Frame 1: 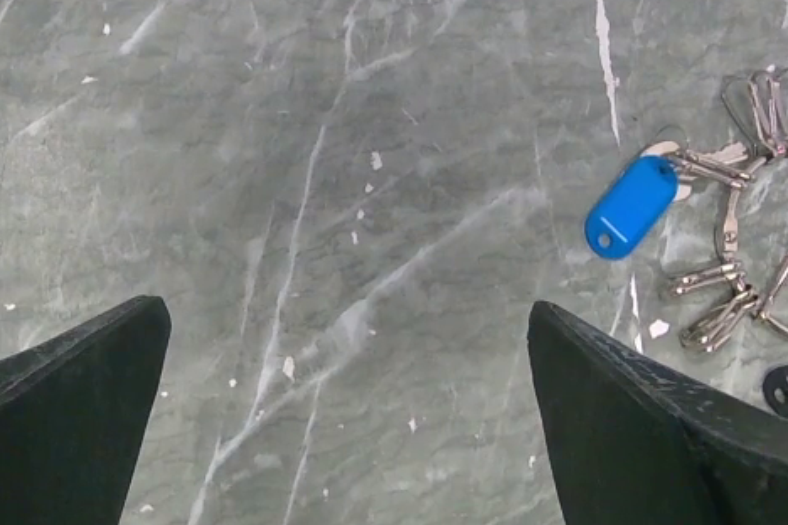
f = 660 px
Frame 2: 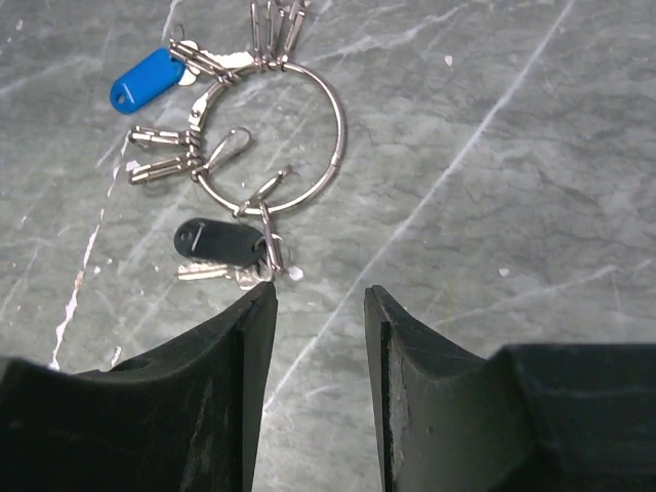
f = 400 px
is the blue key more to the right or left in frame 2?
Left.
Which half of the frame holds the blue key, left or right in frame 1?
Right.
